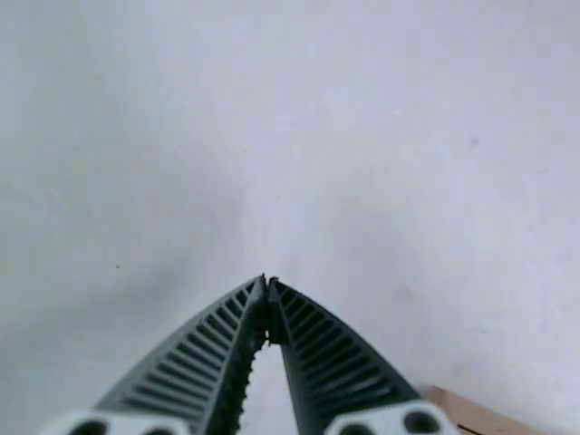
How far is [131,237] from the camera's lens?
0.150m

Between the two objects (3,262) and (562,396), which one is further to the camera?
(562,396)

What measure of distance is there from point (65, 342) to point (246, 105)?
11.0 centimetres

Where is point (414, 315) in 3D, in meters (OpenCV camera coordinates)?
(0.051, 0.040, 0.168)

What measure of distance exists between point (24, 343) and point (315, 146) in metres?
0.128

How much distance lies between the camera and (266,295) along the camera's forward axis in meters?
0.117

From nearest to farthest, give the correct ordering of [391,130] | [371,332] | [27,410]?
1. [27,410]
2. [371,332]
3. [391,130]

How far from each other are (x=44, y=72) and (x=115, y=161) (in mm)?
44

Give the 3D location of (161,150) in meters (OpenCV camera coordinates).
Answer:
(-0.050, -0.026, 0.159)

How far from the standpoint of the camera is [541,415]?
0.562 ft

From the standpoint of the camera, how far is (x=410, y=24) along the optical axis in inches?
7.82

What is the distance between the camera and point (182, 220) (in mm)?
155

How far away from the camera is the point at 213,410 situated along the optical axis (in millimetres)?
79

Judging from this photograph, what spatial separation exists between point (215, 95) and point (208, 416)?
0.128 metres

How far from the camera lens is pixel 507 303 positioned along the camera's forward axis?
0.179 m

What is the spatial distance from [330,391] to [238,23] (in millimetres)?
156

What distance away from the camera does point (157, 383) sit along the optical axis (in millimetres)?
85

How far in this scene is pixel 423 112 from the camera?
0.189 meters

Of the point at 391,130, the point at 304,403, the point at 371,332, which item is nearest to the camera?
the point at 304,403

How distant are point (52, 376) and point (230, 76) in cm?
12.9

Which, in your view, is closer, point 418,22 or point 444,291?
point 444,291

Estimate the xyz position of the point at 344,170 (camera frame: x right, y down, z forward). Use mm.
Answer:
(23, -20, 174)

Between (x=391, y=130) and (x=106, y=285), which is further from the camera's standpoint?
(x=391, y=130)
